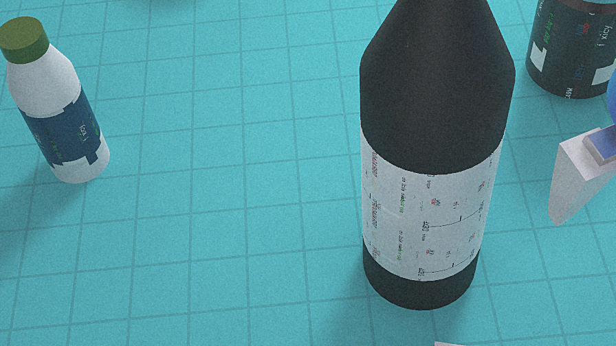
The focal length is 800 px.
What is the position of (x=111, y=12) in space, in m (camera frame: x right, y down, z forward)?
(-0.174, -0.142, 0.712)

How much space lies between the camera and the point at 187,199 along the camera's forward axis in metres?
0.587

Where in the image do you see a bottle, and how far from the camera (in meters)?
(52, 102), 0.532 meters

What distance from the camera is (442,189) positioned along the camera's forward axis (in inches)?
16.22

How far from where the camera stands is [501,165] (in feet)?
1.925

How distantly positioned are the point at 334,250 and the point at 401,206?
13.0 centimetres

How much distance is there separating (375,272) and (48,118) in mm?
242

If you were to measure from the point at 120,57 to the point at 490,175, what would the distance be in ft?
1.219

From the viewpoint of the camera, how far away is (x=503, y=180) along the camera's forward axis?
1.898 feet

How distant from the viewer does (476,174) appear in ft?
1.348

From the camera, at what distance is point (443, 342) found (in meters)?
0.509

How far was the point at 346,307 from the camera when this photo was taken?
0.527 meters

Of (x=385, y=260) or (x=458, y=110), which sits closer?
(x=458, y=110)

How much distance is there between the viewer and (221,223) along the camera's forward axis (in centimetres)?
57.3

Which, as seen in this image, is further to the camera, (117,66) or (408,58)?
(117,66)

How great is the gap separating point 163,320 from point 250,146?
152 millimetres

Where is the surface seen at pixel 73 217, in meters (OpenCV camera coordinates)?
(-0.171, 0.032, 0.584)

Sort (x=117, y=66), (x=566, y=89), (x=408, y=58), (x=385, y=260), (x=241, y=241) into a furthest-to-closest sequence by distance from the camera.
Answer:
(x=117, y=66) → (x=566, y=89) → (x=241, y=241) → (x=385, y=260) → (x=408, y=58)
